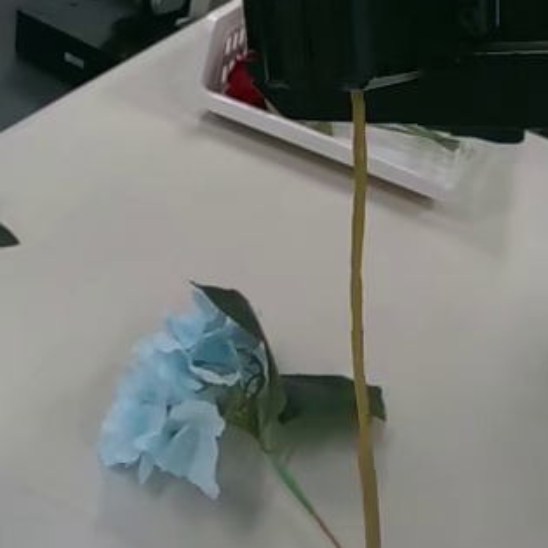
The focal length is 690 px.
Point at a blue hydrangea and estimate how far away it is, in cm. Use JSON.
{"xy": [173, 402], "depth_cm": 39.7}
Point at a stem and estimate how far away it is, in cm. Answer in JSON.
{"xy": [282, 472], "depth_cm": 45.3}
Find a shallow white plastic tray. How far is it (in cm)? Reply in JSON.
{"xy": [407, 166], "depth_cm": 86.8}
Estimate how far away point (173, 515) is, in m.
0.413
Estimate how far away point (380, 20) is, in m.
0.129
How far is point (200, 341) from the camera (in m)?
0.422
